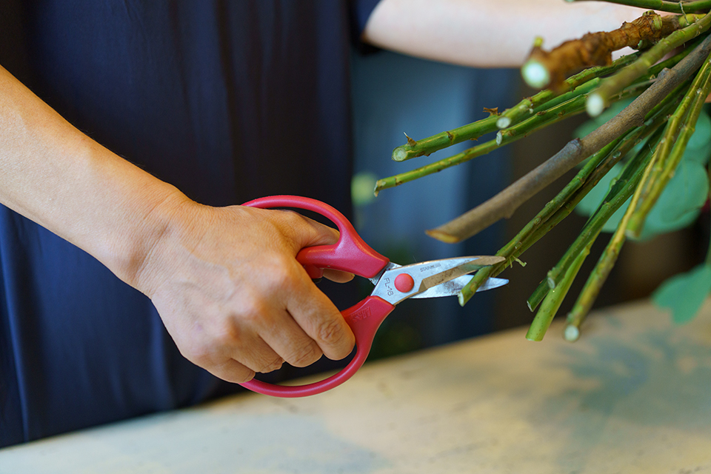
Of the scissors and point (629, 403), which sits deeper in the scene?
point (629, 403)
Depth to point (321, 9), please. Answer in m. Round it.
approximately 0.48 meters
From where this photo was taken, how far away is point (47, 407)? Answer in m. Round it.
approximately 0.44 meters
Give me the depth of point (240, 221). Answer in m. Round it.
approximately 0.32 meters
Distance between the scissors at (378, 275) and point (629, 403) please
Answer in m. Round it.
approximately 0.24 meters
